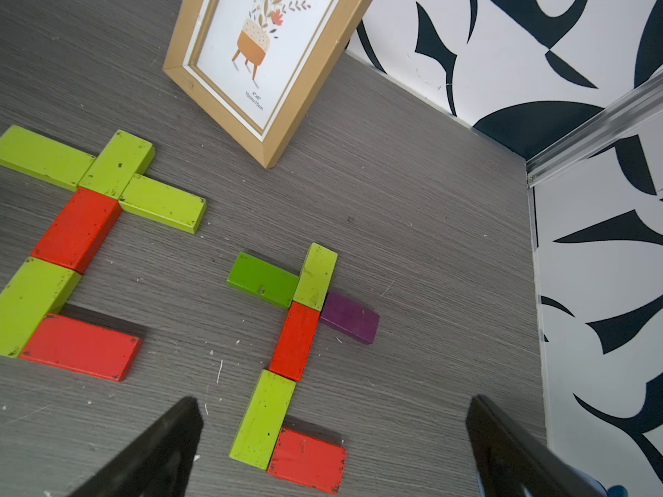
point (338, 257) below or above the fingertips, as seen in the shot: above
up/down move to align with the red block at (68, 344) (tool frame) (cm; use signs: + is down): 5
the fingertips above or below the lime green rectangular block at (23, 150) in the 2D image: below
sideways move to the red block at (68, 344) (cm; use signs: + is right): -19
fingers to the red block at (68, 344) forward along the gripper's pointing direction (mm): 80
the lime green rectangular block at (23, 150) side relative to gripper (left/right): left
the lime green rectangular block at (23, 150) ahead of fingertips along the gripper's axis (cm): 17
